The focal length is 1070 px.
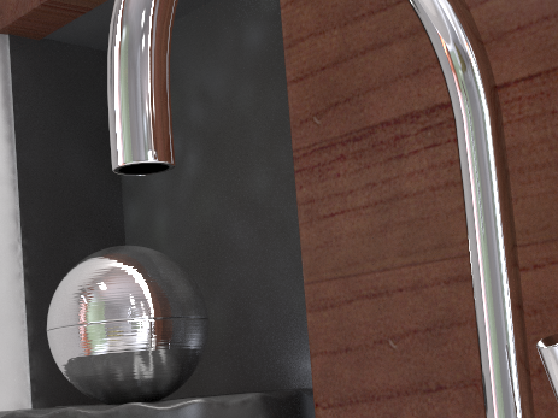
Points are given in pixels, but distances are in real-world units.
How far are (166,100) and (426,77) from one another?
0.76ft

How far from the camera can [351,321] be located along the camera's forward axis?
21.7 inches

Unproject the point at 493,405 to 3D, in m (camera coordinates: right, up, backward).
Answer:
(0.08, -0.08, -0.42)

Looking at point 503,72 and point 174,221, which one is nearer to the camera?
point 503,72

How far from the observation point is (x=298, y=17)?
23.3 inches

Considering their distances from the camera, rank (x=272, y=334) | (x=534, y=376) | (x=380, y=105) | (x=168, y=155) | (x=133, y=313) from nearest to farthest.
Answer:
(x=168, y=155), (x=534, y=376), (x=380, y=105), (x=133, y=313), (x=272, y=334)

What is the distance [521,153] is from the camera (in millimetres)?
485

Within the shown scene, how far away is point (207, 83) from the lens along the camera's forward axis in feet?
2.71

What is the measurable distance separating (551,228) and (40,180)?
0.48 metres

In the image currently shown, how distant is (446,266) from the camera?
0.51 meters

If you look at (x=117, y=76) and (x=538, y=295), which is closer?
(x=117, y=76)

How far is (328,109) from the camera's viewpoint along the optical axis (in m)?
0.57

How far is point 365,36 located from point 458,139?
0.43 feet

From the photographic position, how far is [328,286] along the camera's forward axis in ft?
1.85

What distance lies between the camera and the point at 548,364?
14.5 inches

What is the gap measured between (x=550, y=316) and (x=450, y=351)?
0.06 meters

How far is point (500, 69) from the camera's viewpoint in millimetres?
495

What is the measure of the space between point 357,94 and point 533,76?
103 millimetres

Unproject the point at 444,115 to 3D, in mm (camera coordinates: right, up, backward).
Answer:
(77, 44, -516)

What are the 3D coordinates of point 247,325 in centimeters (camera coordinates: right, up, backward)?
(-2, -9, -78)

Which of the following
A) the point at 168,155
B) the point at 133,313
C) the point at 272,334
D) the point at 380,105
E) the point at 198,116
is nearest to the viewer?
the point at 168,155

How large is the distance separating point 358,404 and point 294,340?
0.20 metres

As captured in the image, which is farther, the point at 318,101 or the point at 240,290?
the point at 240,290
